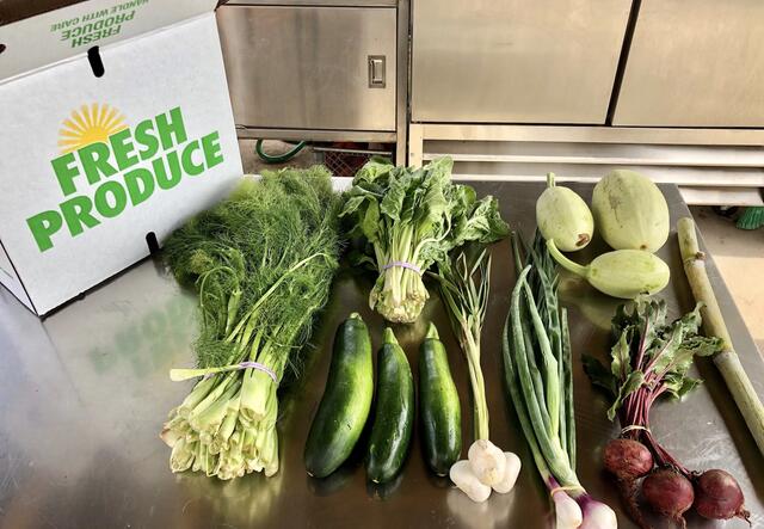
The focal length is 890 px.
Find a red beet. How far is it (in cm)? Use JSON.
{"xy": [719, 496], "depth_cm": 96.4}
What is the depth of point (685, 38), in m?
2.063
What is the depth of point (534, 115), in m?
2.205
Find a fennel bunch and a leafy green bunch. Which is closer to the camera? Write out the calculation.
Fennel bunch: at (250, 314), depth ≈ 111.0 cm
Leafy green bunch: at (413, 228), depth ≈ 125.6 cm
Depths: 111.0 < 125.6
Answer: fennel bunch
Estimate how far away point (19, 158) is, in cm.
109.7
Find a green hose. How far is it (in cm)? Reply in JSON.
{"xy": [278, 157], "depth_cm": 270.6}
